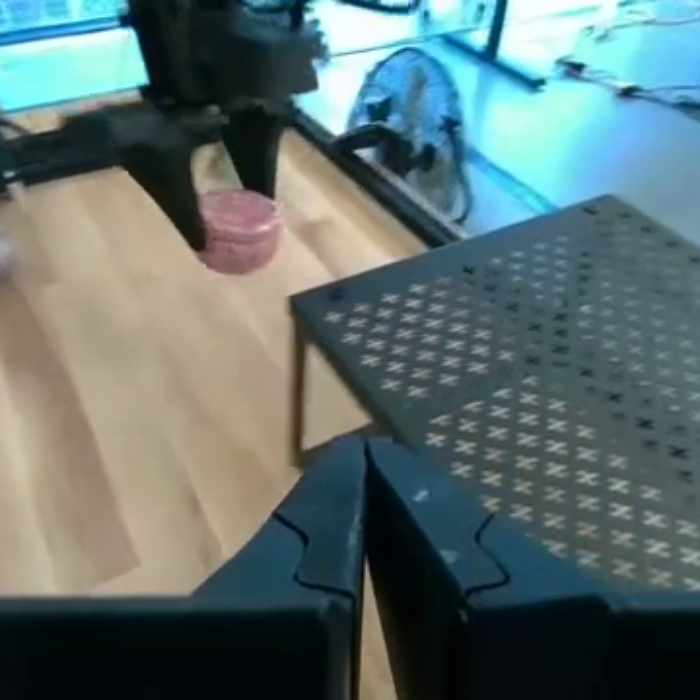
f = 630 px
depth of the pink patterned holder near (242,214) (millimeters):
408
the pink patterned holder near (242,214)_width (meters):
0.049
